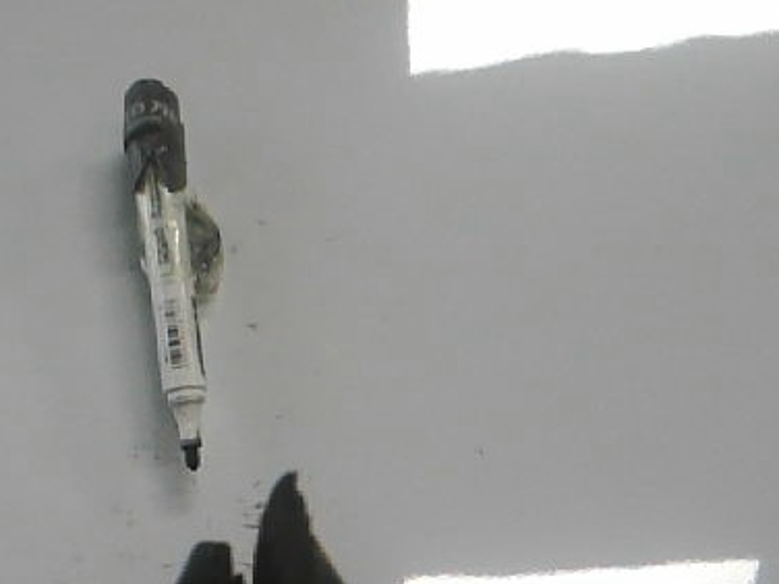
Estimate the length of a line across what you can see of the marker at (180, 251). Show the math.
True size ≈ 11.2 cm
Endpoints: (155, 81), (204, 407)
Size in the image = √((204 - 155)² + (407 - 81)²) = 330 px
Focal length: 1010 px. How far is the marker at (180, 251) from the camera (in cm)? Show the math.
Distance = focal length × true size / size in the image = 1010 × 11.2 / 330 = 34.3 cm
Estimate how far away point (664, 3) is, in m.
0.382
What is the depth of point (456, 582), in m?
0.333
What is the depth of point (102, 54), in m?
0.396
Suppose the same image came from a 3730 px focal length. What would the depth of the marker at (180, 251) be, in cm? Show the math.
Distance = focal length × true size / size in the image = 3730 × 11.2 / 330 = 126.6 cm
